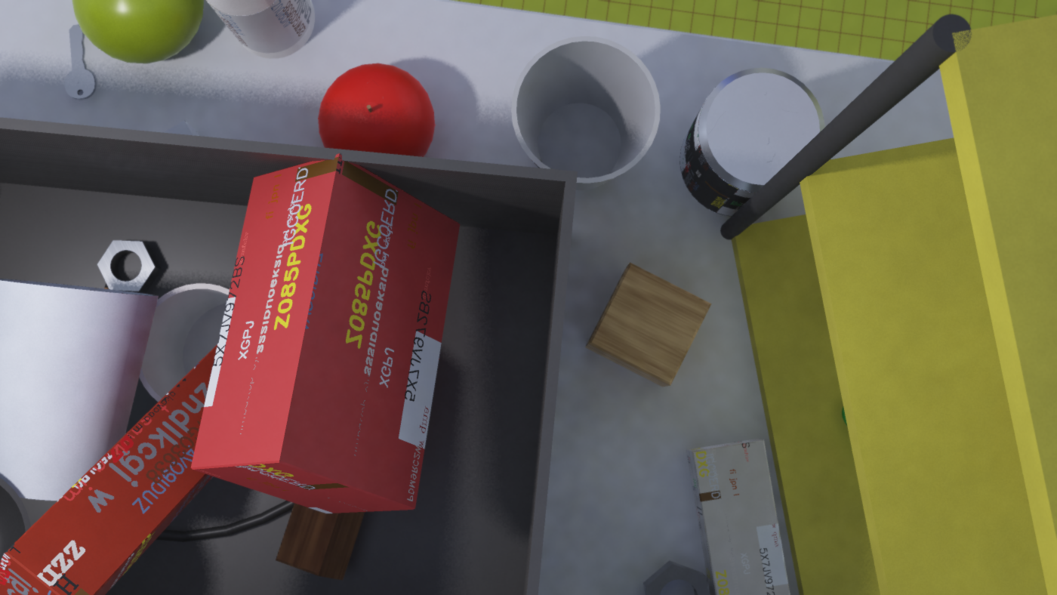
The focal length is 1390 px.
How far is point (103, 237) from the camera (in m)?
0.907
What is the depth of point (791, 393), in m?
0.884
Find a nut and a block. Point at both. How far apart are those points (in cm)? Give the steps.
Nut: at (114, 259), depth ~ 89.4 cm
Block: at (319, 541), depth ~ 84.4 cm
Gap across the image ~ 22.3 cm
Depth gap = 89.4 - 84.4 = 5.0 cm
Total distance = sqrt(gap across the image**2 + depth gap**2) = sqrt(22.3**2 + 5.0**2) = 22.9 cm
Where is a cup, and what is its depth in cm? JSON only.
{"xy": [66, 379], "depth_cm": 72.7}
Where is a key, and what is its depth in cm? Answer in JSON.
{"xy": [79, 70], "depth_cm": 91.6}
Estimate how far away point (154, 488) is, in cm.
68.1
